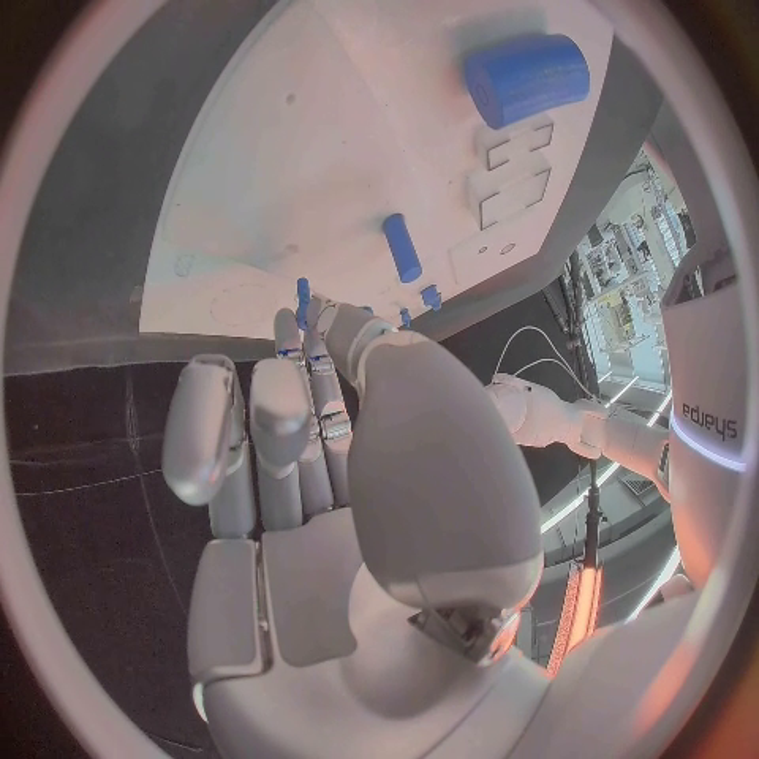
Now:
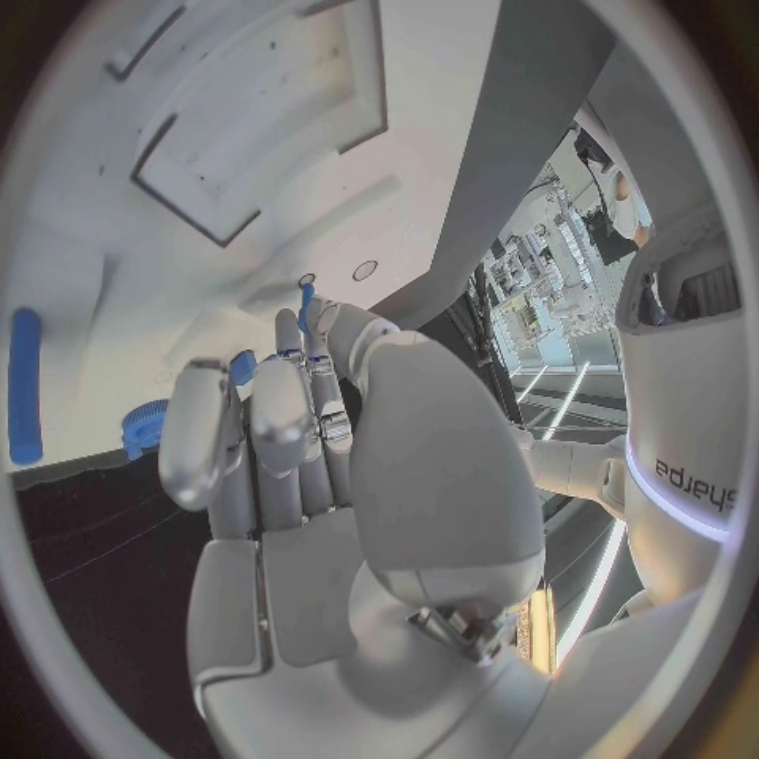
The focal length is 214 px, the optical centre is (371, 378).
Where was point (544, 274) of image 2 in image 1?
[642, 271]
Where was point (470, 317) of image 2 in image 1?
[563, 300]
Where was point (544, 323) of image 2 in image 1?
[639, 327]
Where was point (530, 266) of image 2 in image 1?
[628, 259]
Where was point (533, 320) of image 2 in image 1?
[628, 321]
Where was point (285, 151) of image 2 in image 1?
[511, 203]
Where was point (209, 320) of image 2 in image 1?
[434, 258]
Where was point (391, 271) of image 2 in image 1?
[517, 251]
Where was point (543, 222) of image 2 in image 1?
[640, 212]
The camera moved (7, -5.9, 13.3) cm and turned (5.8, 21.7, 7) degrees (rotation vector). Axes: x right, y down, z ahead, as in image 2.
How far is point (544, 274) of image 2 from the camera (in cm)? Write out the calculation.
In image 1: (642, 271)
Lens distortion: too large to triangulate
Depth by eye ≈ 238.2 cm
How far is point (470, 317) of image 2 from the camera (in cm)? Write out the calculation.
In image 1: (563, 300)
Lens distortion: too large to triangulate
Depth by eye ≈ 70.8 cm
